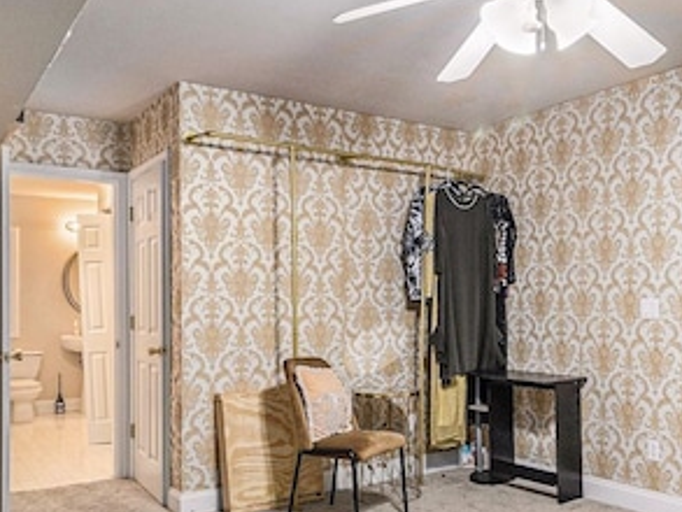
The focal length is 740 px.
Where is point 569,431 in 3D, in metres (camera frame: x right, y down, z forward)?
(1.35, 1.03, 4.23)

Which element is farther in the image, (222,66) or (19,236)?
(19,236)

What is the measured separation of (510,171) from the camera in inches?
199

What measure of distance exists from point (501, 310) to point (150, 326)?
2277mm

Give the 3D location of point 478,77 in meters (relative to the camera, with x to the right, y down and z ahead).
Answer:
(0.76, -0.97, 4.14)

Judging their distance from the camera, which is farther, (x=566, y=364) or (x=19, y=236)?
(x=19, y=236)

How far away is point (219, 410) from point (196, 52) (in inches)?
75.0

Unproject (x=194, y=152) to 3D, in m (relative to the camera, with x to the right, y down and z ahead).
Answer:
(-0.81, -0.57, 4.31)

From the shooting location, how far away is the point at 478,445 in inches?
193

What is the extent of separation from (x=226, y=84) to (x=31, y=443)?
395cm

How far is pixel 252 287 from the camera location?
4431 mm

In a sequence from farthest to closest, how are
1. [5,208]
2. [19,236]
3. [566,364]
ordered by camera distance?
[19,236]
[566,364]
[5,208]

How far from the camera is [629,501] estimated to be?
13.2 feet

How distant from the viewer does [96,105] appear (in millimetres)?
4701

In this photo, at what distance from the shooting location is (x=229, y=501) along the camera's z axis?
13.4 ft

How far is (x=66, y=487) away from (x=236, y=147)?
2.46 metres

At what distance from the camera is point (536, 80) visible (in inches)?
165

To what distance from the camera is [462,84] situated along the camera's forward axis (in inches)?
168

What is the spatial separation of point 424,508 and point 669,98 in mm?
2633

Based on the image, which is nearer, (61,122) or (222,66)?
(222,66)

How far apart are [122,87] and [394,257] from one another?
194 cm

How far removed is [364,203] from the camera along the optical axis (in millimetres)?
4873

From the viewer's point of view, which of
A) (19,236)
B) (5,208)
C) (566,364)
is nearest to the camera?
(5,208)
